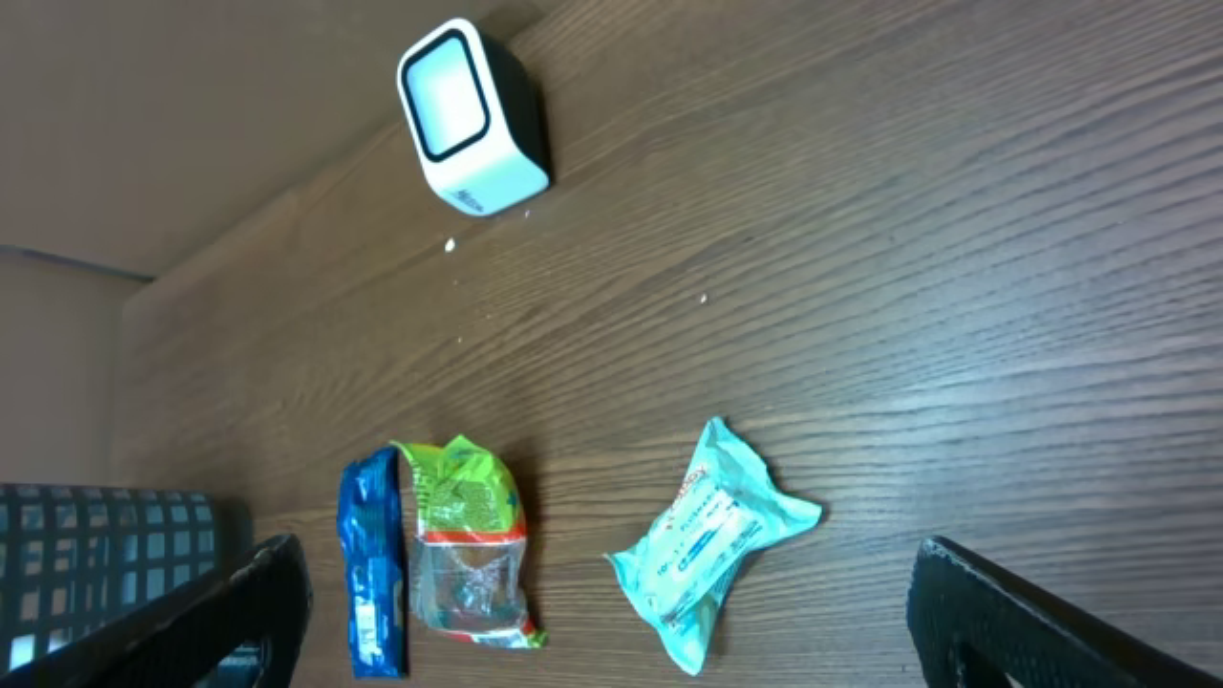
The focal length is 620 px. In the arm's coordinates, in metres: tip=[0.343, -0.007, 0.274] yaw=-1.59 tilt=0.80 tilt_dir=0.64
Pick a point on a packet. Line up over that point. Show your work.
Packet: at (729, 516)
Going straight down, the gripper lands at: (889, 485)
Offset right in the image ≈ -0.077 m
Offset up in the image ≈ -0.017 m
Image right, in the arm's axes = (cos(yaw), sin(yaw)) = (cos(-1.59), sin(-1.59)) = (-0.019, -1.000)
Image up, in the arm's axes = (-sin(yaw), cos(yaw)) = (1.000, -0.019)
Move = offset right × image right + offset up × image up = -0.077 × (-0.019, -1.000) + (-0.017) × (1.000, -0.019) = (-0.016, 0.077) m
Target = tip + move = (0.343, -0.007) + (-0.016, 0.077) = (0.327, 0.070) m
Length of the move = √((-0.016)² + 0.077²) = 0.079 m
Lined up before the move (within 0.02 m)? 0.079 ≥ 0.02, so no
